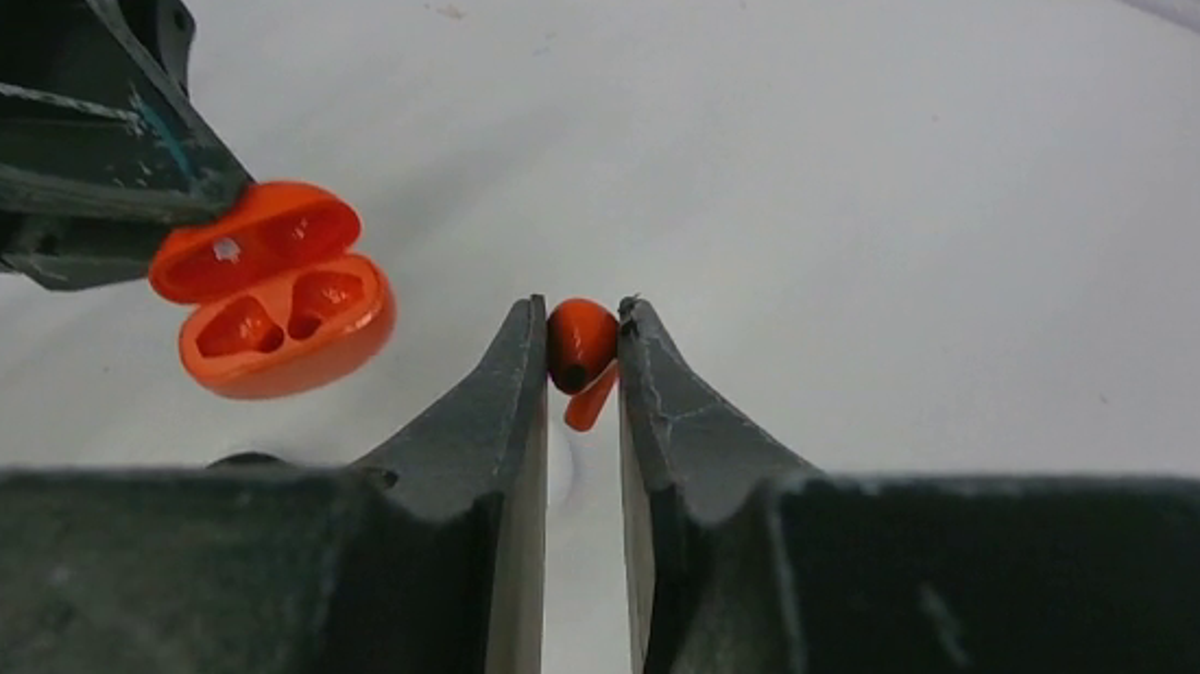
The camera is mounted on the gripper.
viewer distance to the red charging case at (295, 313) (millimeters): 193
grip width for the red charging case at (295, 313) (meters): 0.042
